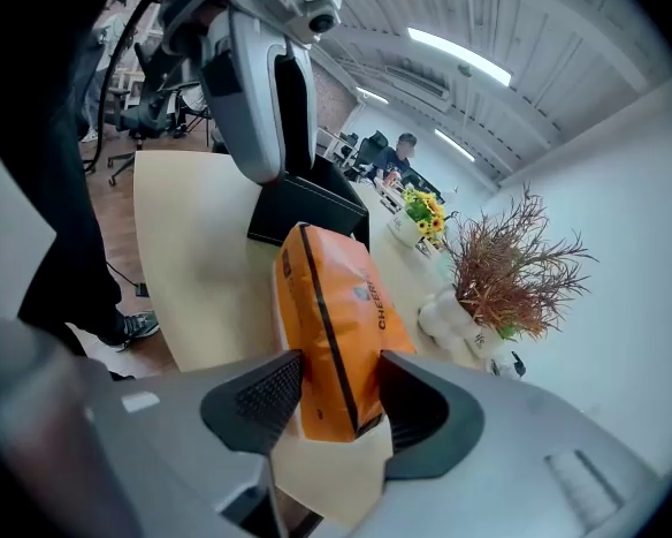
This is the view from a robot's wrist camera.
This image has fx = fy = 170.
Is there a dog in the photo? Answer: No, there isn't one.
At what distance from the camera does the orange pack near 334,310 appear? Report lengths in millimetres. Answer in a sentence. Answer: The orange pack near 334,310 lies at roughly 102 mm from the camera.
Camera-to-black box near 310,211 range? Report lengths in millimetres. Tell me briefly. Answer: The black box near 310,211 sits 195 mm from the camera.
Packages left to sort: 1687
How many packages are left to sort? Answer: There are 1687 packages left to sort.
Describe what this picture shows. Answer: A gripper's dark-tipped jaws are around an orange package above a pale table, with a black box, potted plants and a second robotic arm or gripper nearby in an office-like room.
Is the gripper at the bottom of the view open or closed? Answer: It is partly open, with its jaws on either side of an orange package.
